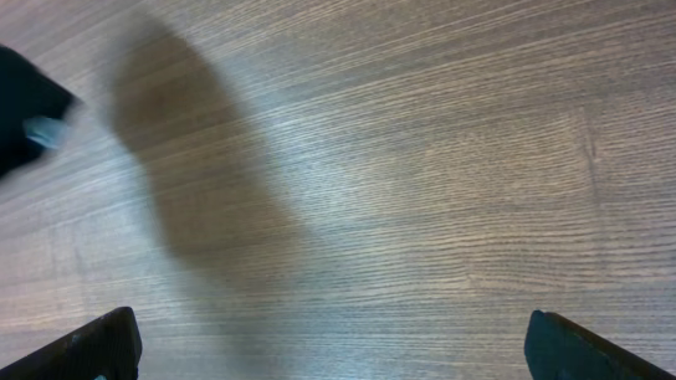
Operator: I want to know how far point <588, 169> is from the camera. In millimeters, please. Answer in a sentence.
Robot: From the lens, point <588, 169> is about 226 millimeters away.
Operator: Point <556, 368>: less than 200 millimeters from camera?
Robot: Yes
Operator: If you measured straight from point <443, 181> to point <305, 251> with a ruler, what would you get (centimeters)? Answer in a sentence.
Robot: Point <443, 181> and point <305, 251> are 11.1 centimeters apart.
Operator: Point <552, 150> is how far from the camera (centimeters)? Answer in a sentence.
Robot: The range from the camera to point <552, 150> is 23.3 centimeters.
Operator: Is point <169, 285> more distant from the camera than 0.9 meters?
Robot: No
